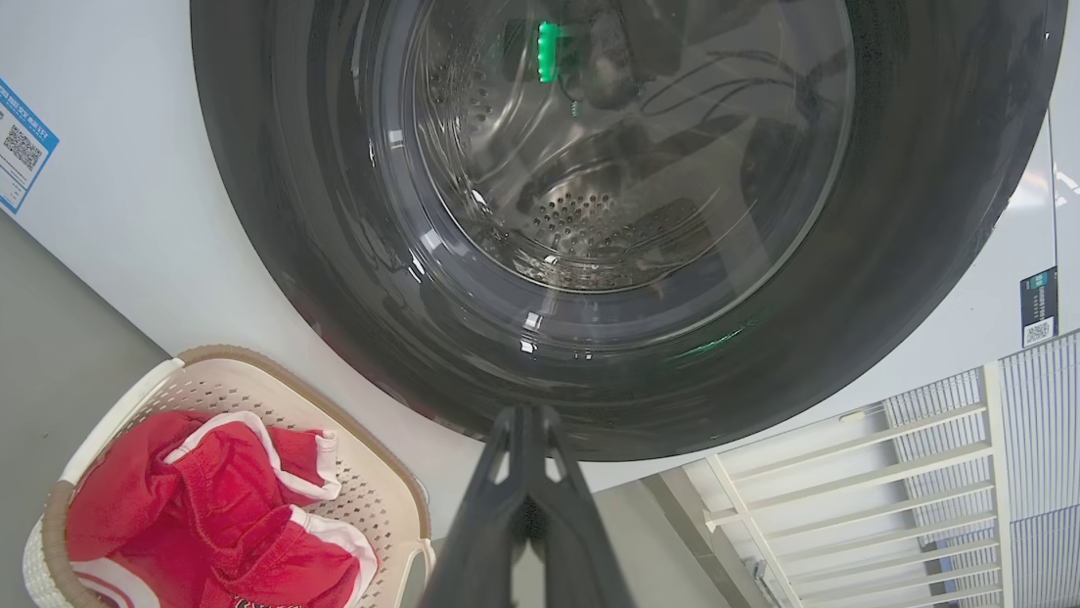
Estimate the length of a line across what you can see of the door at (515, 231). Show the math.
Physical size ≈ 50.5 cm
Opposite edges: (246, 231), (992, 231)
Size in pixels = 992 - 246 = 746 px
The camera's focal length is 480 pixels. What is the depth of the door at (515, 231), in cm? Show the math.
Distance = focal length * physical size / size in pixels = 480 * 50.5 / 746 = 32.5 cm
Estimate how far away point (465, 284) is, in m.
0.410
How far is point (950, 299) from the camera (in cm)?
35.3
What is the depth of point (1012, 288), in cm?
34.2
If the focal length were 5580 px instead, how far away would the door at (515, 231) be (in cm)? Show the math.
Distance = focal length * physical size / size in pixels = 5580 * 50.5 / 746 = 377.7 cm
